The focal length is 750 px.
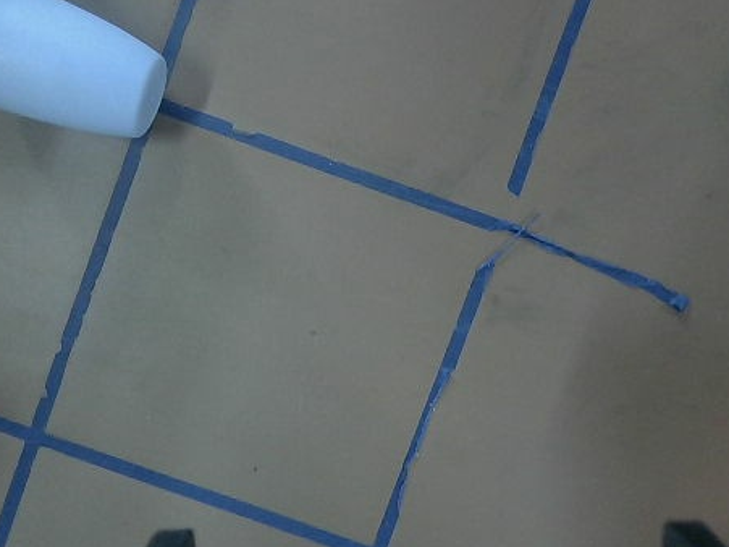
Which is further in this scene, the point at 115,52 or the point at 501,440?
the point at 501,440

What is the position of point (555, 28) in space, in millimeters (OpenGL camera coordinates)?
(125, 161, -491)

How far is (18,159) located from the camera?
19.62 inches

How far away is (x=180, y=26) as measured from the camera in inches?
19.45

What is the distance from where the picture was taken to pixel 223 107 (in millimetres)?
496

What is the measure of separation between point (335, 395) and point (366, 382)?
0.88 inches

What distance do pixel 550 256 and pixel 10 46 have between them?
0.351 m

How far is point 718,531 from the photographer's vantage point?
50.4 centimetres

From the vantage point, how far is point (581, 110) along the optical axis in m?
0.494

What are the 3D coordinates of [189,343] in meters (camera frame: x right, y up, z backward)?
(-0.117, -0.047, -0.502)

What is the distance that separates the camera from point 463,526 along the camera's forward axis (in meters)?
0.506

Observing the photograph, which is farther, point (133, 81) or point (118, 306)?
point (118, 306)

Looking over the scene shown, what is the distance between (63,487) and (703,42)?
51.9cm

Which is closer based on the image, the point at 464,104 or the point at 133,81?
the point at 133,81

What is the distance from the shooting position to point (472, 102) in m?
0.494

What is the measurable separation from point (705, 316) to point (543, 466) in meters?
0.147

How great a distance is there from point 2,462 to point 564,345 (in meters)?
0.386

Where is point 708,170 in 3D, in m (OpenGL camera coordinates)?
(0.228, 0.068, -0.495)

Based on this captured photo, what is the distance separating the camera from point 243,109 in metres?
0.496

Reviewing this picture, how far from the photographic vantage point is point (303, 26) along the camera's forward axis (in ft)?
1.617

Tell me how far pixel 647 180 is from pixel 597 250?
5.6 cm
